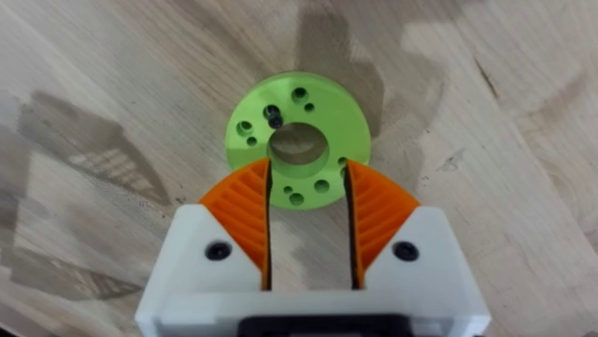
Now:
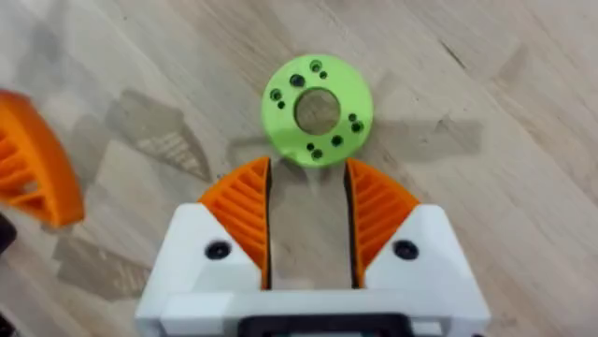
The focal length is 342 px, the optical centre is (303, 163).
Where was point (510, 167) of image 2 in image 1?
[515, 210]
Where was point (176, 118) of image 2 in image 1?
[113, 132]
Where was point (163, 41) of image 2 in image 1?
[76, 26]
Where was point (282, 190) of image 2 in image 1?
hidden
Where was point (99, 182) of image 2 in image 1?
[31, 196]
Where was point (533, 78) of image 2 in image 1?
[579, 116]
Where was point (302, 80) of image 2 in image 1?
[280, 114]
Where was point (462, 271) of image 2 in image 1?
on the gripper
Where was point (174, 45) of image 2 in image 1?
[94, 33]
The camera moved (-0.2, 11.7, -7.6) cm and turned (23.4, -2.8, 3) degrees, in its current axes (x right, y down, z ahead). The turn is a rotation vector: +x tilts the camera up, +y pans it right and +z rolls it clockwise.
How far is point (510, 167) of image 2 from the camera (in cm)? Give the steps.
Same point in image 1: (515, 210)
Lens distortion: small
Without the rotation = (515, 210) rotated by (-23.4, 2.8, -3) degrees = (581, 360)
Disparity in y = 360 - 167 = 193 px
Pixels from centre = 360 - 163 = 197 px
Depth = (focal length × move down - pixels from centre × move ahead) / disparity = (342 × 11.7 - 197 × (-7.6)) / 193 = (4001.4 - (-1497.2)) / 193 = 5498.6 / 193 = 28.5 cm
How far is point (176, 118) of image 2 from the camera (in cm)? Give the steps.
Same point in image 1: (113, 132)
Lens distortion: small
Without the rotation = (113, 132) rotated by (-23.4, 2.8, -3) degrees = (127, 285)
Disparity in y = 285 - 118 = 167 px
Pixels from centre = 285 - 163 = 122 px
Depth = (focal length × move down - pixels from centre × move ahead) / disparity = (342 × 11.7 - 122 × (-7.6)) / 167 = (4001.4 - (-927.2)) / 167 = 4928.6 / 167 = 29.5 cm
